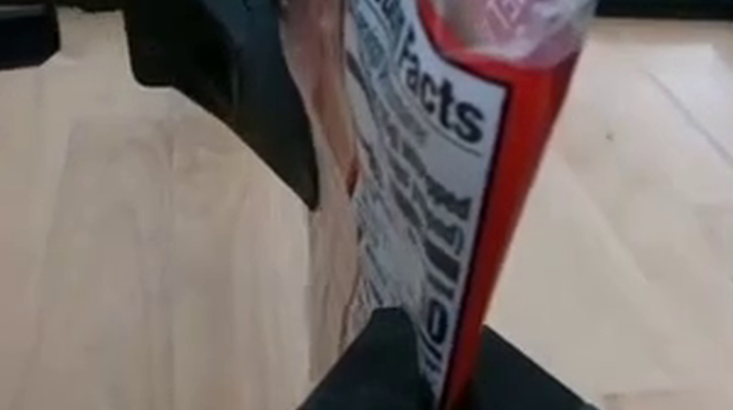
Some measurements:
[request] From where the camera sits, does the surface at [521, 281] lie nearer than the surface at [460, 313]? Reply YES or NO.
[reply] NO
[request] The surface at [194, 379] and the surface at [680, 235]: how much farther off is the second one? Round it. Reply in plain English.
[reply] The surface at [680, 235] is 9 centimeters farther back.
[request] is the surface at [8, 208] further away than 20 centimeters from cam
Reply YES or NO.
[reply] YES
